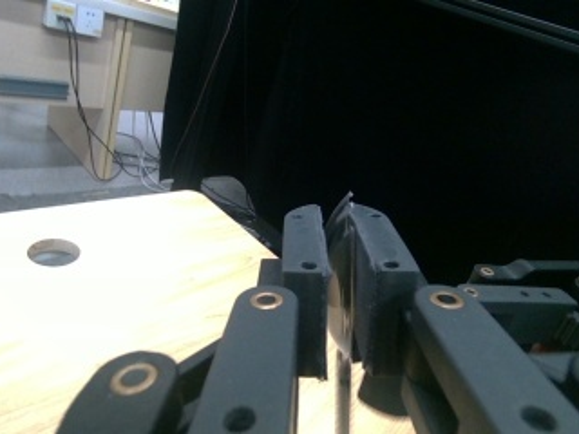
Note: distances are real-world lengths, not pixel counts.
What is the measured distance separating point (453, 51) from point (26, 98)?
4.412 feet

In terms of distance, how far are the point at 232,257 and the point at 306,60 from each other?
1.028 meters

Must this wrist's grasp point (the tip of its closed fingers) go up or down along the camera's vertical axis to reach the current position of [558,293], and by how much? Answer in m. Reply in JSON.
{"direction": "down", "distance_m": 0.023}

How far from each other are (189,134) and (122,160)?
0.561 metres

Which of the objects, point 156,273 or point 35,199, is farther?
point 35,199

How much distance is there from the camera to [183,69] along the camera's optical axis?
134.5cm

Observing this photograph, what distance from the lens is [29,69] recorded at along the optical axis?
1.277m

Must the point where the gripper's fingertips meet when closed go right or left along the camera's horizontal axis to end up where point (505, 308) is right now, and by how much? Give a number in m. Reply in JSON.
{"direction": "right", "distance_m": 0.073}

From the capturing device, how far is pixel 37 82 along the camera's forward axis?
1.310m

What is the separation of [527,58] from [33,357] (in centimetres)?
106.6

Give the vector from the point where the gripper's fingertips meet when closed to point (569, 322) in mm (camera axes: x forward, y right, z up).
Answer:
(36, 98, -33)

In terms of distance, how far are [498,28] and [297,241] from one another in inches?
42.14

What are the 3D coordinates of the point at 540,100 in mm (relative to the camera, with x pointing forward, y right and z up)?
(896, 578, 269)

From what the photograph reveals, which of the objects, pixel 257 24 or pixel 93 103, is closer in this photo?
pixel 257 24

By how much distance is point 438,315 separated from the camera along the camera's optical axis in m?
0.065

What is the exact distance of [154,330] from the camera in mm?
381

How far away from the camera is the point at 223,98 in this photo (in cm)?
143.6

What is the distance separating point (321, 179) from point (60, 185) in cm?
102.4

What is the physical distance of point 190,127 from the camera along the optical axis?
4.796ft

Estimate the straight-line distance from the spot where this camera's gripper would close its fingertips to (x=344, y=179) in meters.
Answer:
1.219

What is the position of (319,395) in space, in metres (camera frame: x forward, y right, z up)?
(0.383, 0.029, -0.175)

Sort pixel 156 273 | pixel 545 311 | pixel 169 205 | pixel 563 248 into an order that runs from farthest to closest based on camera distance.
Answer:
pixel 563 248, pixel 169 205, pixel 156 273, pixel 545 311

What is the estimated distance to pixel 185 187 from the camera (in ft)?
5.125

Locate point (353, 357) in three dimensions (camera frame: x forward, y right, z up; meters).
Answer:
(0.096, 0.016, -0.034)

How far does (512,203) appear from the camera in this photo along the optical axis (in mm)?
971

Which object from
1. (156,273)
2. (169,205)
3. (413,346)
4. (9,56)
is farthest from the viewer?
(9,56)

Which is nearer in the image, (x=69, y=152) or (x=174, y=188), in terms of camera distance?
(x=174, y=188)
